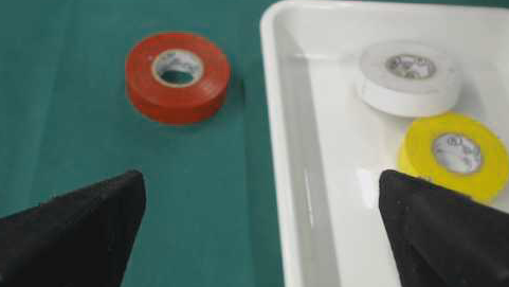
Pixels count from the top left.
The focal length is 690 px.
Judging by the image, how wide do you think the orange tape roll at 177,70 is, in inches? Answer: around 2.7 in
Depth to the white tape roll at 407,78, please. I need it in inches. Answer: around 19.2 in
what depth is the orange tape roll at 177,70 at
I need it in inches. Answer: around 19.7 in
